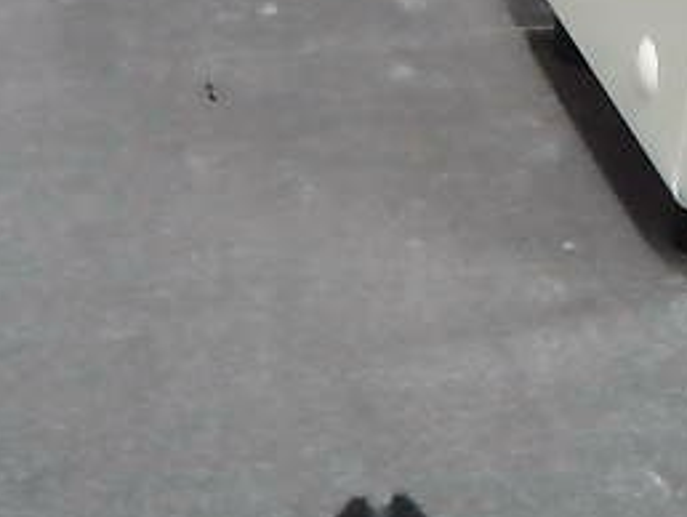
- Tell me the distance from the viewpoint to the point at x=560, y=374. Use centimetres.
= 33.3
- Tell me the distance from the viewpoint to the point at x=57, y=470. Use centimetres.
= 30.2
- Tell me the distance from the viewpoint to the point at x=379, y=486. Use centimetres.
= 29.8
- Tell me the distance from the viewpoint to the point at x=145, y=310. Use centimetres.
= 35.6
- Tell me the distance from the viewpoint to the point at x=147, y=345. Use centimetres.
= 34.3
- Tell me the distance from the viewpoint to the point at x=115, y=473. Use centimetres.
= 30.1
